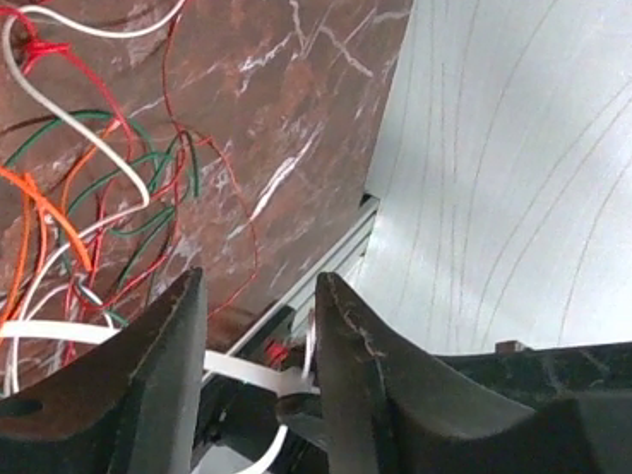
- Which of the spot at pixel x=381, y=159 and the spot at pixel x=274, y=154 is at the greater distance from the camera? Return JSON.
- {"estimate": "spot at pixel x=381, y=159"}
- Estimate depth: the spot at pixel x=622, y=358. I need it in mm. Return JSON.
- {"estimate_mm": 175}
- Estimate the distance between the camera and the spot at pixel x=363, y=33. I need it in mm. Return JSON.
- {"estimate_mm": 496}
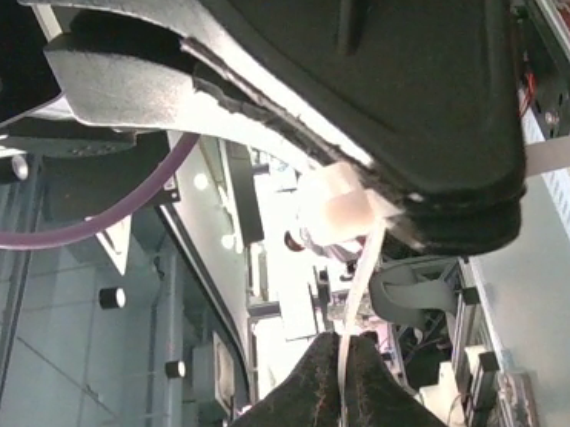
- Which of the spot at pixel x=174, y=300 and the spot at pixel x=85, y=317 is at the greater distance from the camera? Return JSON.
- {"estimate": "spot at pixel x=174, y=300"}
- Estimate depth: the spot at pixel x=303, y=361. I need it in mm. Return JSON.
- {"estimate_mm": 115}
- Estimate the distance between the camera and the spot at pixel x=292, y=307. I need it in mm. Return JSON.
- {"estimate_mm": 3472}
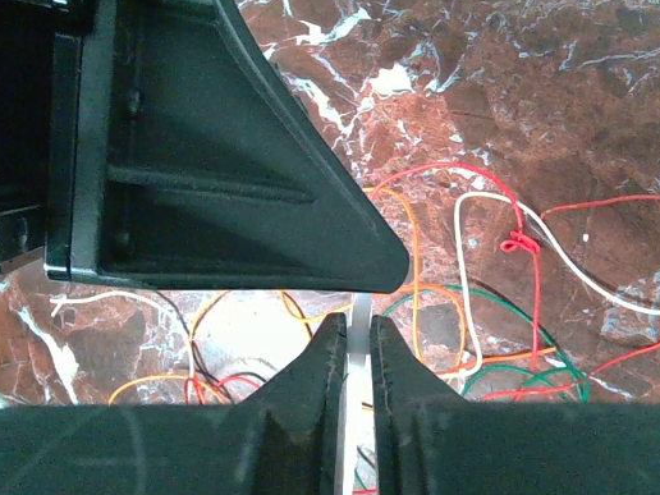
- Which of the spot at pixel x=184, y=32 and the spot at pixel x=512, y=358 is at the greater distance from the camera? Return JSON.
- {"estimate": "spot at pixel x=512, y=358"}
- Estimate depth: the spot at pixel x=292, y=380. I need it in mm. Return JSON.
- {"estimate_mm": 92}
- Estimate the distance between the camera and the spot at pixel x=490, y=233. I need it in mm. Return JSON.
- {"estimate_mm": 247}
